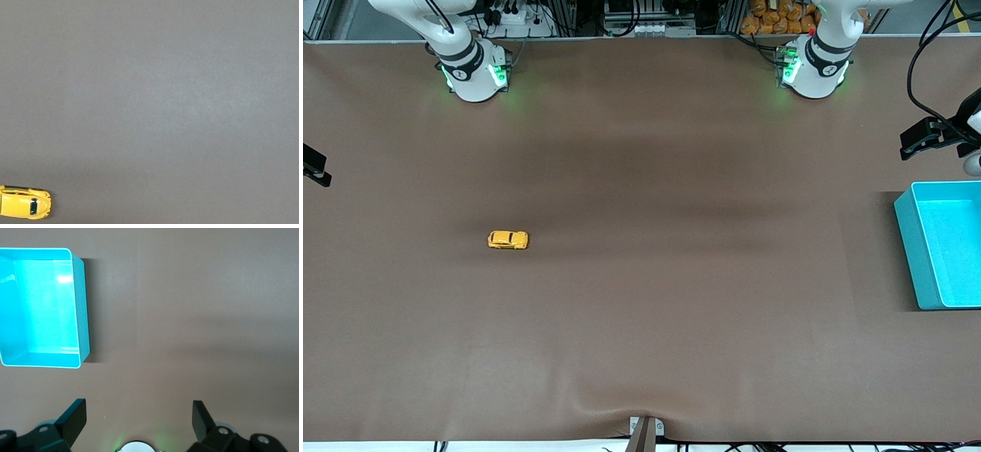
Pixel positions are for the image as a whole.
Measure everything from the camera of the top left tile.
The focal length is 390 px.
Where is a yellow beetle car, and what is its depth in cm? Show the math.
Location: (16, 203)
Edges: (15, 217), (17, 188)
Size in the image = √((17 - 15)² + (217 - 188)²) = 29 px
True size ≈ 4.3 cm
Depth = focal length · true size / size in the image = 390 · 4.3 / 29 = 57.8 cm
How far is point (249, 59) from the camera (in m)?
0.597
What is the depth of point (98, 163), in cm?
60.9
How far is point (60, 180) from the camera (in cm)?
61.1
